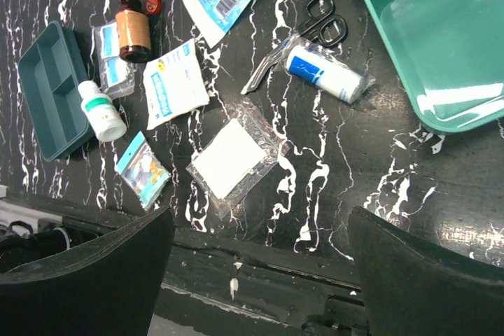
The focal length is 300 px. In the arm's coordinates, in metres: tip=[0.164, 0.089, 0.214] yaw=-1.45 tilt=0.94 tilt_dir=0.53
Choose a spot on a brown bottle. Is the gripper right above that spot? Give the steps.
Brown bottle: at (134, 43)
Going straight down, the gripper lands at: (350, 181)
Offset right in the image ≈ -0.287 m
Offset up in the image ≈ 0.188 m
Image right, in the arm's axes = (cos(yaw), sin(yaw)) = (cos(-1.45), sin(-1.45)) = (0.121, -0.993)
Image up, in the arm's axes = (-sin(yaw), cos(yaw)) = (0.993, 0.121)
Move = offset right × image right + offset up × image up = -0.287 × (0.121, -0.993) + 0.188 × (0.993, 0.121) = (0.152, 0.308) m
New position = tip + move = (0.164, 0.089) + (0.152, 0.308) = (0.316, 0.397) m
Distance to move = √(0.152² + 0.308²) = 0.343 m
Lined up (within 0.02 m)? 0.343 ≥ 0.02, so no
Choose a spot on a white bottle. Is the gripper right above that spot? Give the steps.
White bottle: at (109, 127)
Going straight down, the gripper lands at: (350, 181)
Offset right in the image ≈ -0.350 m
Offset up in the image ≈ 0.076 m
Image right, in the arm's axes = (cos(yaw), sin(yaw)) = (cos(-1.45), sin(-1.45)) = (0.121, -0.993)
Image up, in the arm's axes = (-sin(yaw), cos(yaw)) = (0.993, 0.121)
Move = offset right × image right + offset up × image up = -0.350 × (0.121, -0.993) + 0.076 × (0.993, 0.121) = (0.033, 0.357) m
New position = tip + move = (0.164, 0.089) + (0.033, 0.357) = (0.197, 0.446) m
Distance to move = √(0.033² + 0.357²) = 0.359 m
Lined up (within 0.02 m)? 0.359 ≥ 0.02, so no
